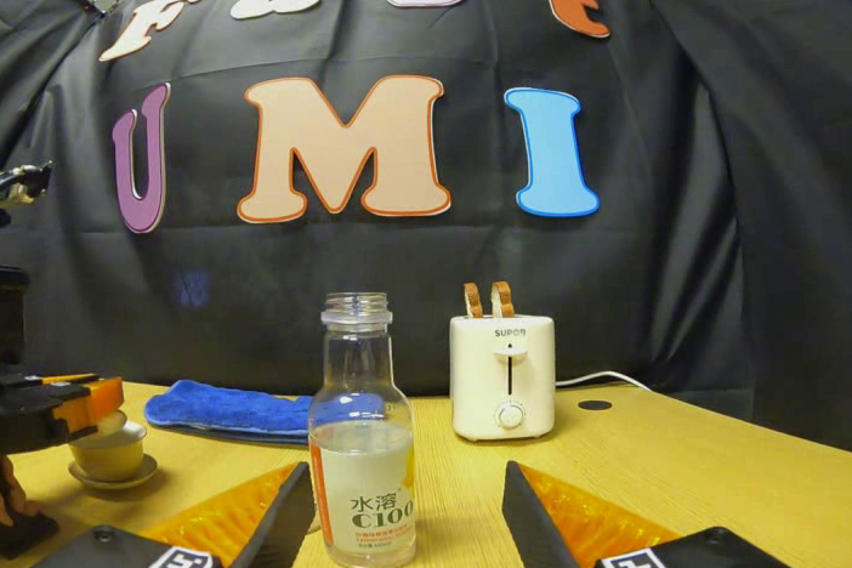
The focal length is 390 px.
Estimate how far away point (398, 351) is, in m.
0.661
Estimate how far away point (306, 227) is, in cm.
63.6
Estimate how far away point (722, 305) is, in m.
0.659
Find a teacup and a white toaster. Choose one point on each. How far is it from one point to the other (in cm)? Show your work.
Teacup: at (109, 454), depth: about 23.1 cm
White toaster: at (500, 375), depth: about 42.7 cm
Difference in the image plane: about 36.4 cm
Depth difference = 42.7 - 23.1 = 19.6 cm
Total distance = sqrt(difference in the image plane^2 + depth difference^2) = sqrt(36.4^2 + 19.6^2) = 41.3 cm
